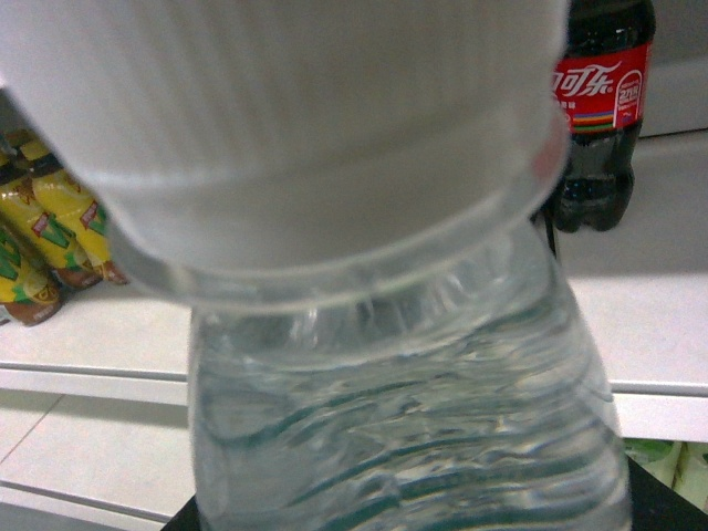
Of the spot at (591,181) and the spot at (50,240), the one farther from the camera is the spot at (50,240).
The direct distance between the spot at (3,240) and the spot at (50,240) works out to 5 centimetres.
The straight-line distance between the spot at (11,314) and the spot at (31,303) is 3 centimetres.
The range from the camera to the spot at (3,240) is 54 centimetres.
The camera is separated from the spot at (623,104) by 33 centimetres.
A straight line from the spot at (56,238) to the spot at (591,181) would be 63 centimetres long.
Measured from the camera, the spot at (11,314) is 58 centimetres away.
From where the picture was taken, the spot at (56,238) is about 57 centimetres away.
